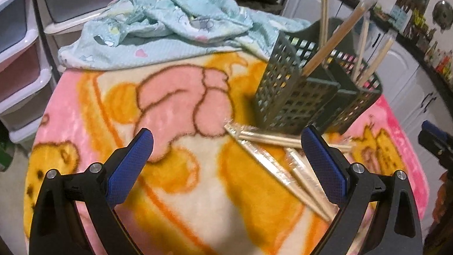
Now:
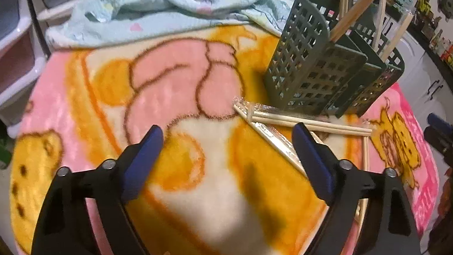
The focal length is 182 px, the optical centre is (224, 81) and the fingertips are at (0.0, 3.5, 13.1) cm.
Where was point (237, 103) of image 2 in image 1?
[228, 124]
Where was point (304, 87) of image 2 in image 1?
[284, 112]
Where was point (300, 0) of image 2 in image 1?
[281, 38]
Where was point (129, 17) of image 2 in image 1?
[134, 42]
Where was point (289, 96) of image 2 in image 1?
[271, 119]
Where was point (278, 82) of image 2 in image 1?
[262, 106]
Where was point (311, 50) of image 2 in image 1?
[287, 83]
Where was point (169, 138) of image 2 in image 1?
[171, 151]
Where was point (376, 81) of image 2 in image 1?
[353, 104]
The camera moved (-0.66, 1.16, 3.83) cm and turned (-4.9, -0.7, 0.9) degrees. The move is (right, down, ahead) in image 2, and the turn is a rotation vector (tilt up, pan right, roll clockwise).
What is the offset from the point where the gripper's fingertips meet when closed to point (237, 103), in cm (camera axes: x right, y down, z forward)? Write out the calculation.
In image 1: (228, 124)
Lens distortion: small
Corrected for the turn = (228, 124) rotated by (4.9, 0.7, -0.9) degrees = (231, 108)
Disparity in x = 231 - 237 = -6 px, too small to triangulate
Depth ≈ 19.6 cm
Right of the camera = (x - centre x) · depth / focal length = (237 - 224) · 19.6 / 182 = 1.4 cm
Down from the camera = (y - centre y) · depth / focal length = (103 - 81) · 19.6 / 182 = 2.4 cm
Offset = (right, down, depth) - fingertips = (1.4, 2.4, 19.6) - (0.0, 3.5, 13.1) = (1.4, -1.1, 6.5) cm
Between the fingers? no
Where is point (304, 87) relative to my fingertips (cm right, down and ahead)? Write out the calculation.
In image 1: (284, 112)
Lens distortion: too large to triangulate
Depth ≈ 16.4 cm
Right of the camera ≈ 7.7 cm
Down from the camera ≈ 0.6 cm
Offset = (right, down, depth) - fingertips = (7.7, 0.6, 16.4) - (0.0, 3.5, 13.1) = (7.7, -2.9, 3.3) cm
Between the fingers? no
